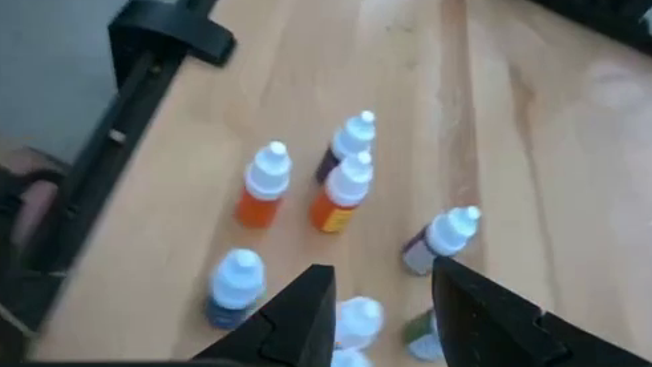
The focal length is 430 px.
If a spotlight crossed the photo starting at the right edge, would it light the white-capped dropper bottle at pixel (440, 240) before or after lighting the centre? Before.
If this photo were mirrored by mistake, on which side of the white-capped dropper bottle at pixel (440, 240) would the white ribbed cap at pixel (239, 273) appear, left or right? Right.
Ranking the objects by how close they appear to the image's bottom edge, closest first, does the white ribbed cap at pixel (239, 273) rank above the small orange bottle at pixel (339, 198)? Yes.
